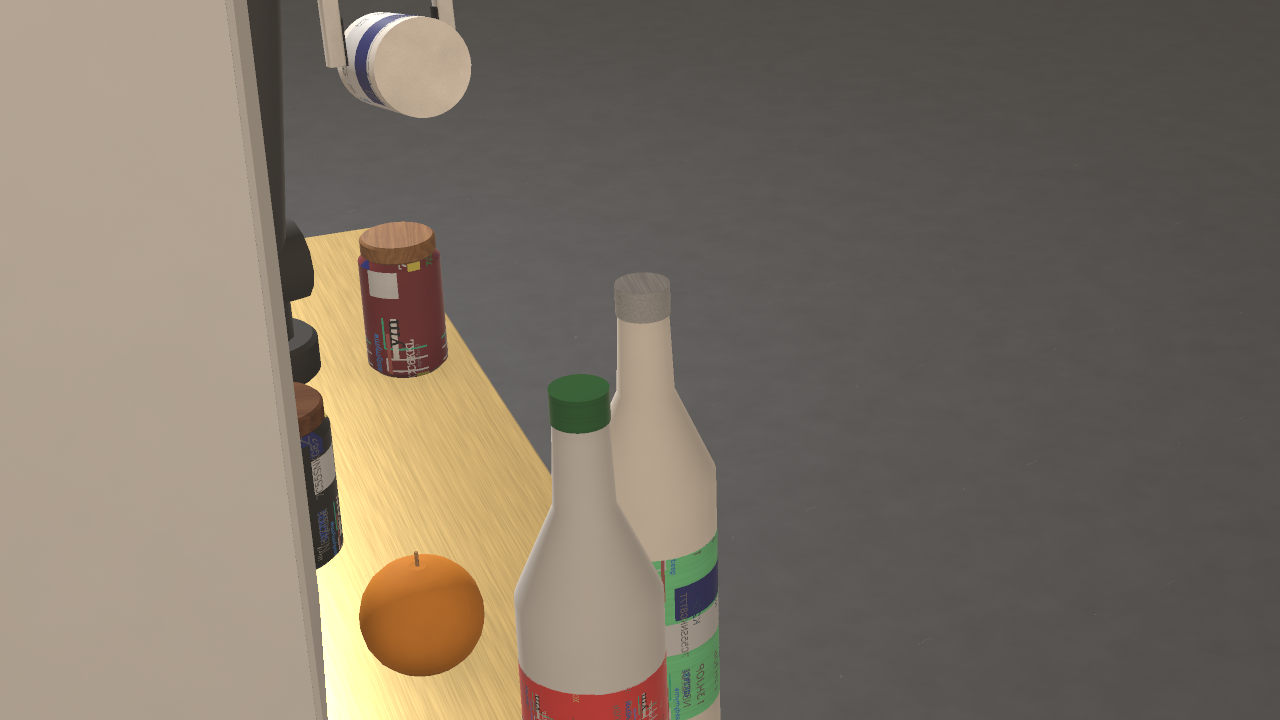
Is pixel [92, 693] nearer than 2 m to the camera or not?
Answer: yes
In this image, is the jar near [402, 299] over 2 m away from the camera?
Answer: no
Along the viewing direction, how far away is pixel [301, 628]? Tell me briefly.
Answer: That's 1.07 m.
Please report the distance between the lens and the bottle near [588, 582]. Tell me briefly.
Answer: I'd estimate 0.95 m.
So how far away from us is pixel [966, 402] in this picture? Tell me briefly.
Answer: Close to 2.88 m.
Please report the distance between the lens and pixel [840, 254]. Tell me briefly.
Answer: About 3.40 m.
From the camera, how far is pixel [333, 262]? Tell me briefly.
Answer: I'd estimate 1.87 m.
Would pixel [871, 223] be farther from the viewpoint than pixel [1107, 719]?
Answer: yes
